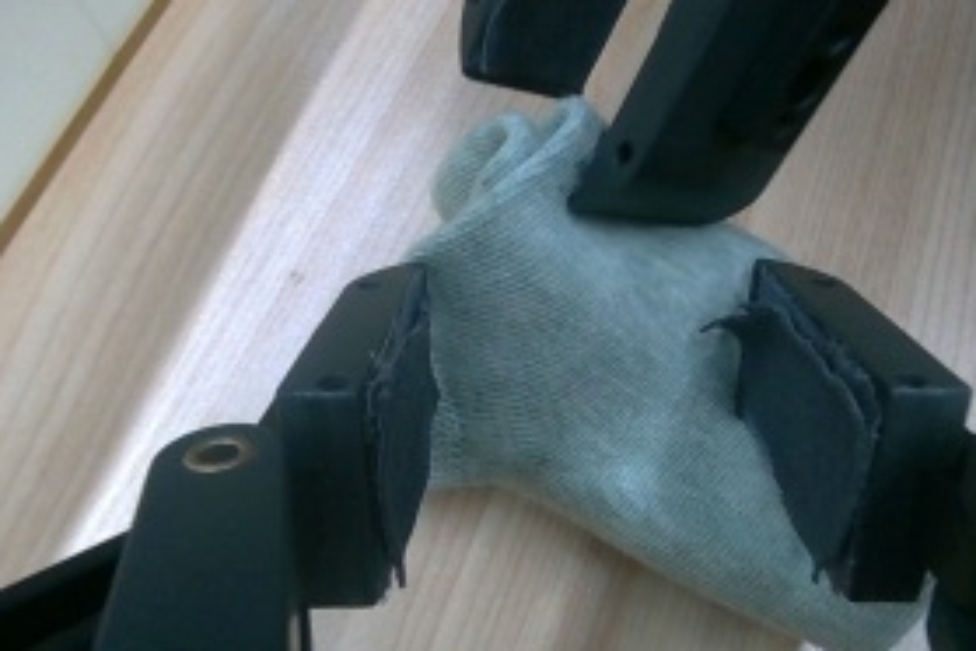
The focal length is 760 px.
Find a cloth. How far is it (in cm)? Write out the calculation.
Location: (582, 418)
Edge pixels: (615, 545), (745, 235)
Apparent size = sqrt((745 - 615)^2 + (545 - 235)^2) = 336 px
Physical size: about 4.6 cm
Distance from the camera = focal length * physical size / apparent size = 760 * 4.6 / 336 = 10.4 cm
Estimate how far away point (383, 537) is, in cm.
7.8
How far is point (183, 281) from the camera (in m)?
0.145
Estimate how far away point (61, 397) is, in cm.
13.7
